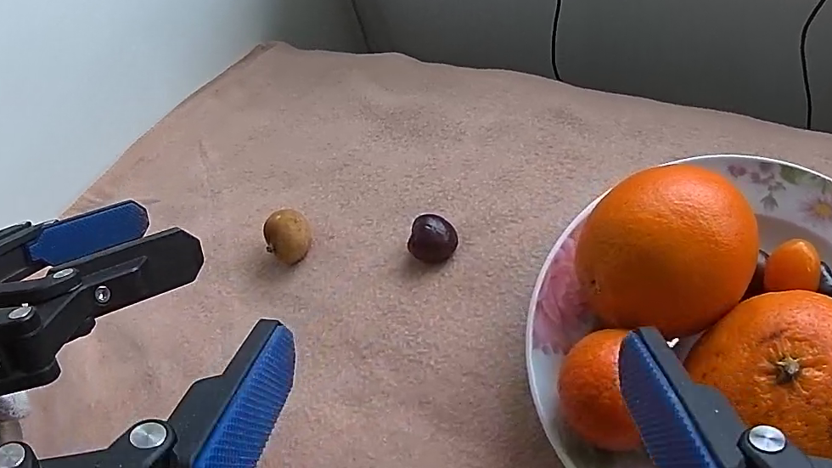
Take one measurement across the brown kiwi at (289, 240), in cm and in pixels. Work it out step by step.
Real size: about 3.2 cm
Opposite edges: (281, 208), (295, 264)
Size in pixels = sqrt((295 - 281)^2 + (264 - 208)^2) = 58 px
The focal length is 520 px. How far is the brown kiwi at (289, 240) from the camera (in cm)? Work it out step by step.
Depth = focal length * real size / size in pixels = 520 * 3.2 / 58 = 28.7 cm
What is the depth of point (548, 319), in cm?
19.3
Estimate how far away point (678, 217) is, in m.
0.157
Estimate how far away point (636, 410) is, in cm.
9.8
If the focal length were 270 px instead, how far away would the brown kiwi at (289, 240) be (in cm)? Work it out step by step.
Depth = focal length * real size / size in pixels = 270 * 3.2 / 58 = 14.9 cm
